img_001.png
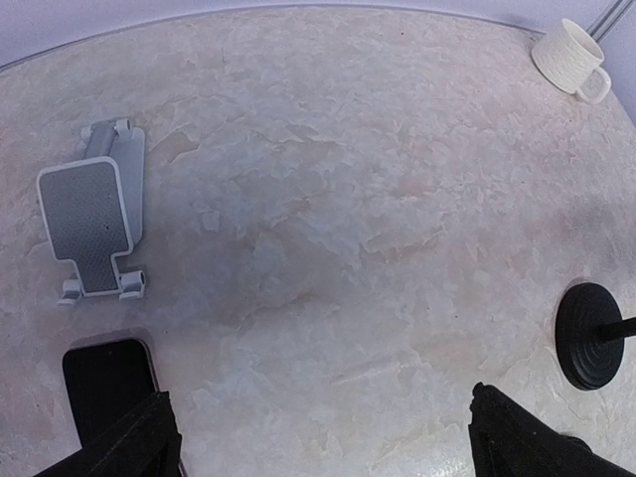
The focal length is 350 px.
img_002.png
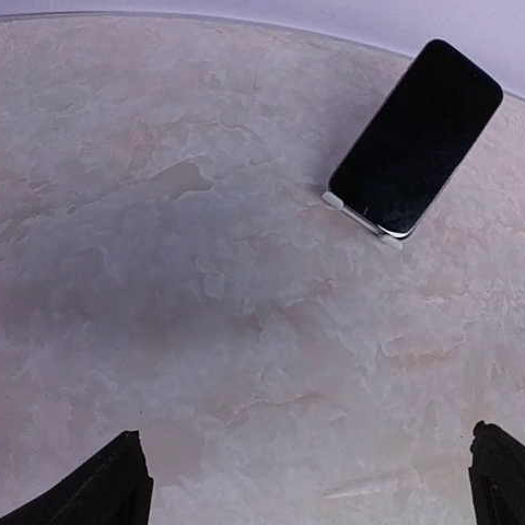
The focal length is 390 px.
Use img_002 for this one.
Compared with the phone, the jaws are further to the left in the image.
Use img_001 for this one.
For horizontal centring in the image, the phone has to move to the right.
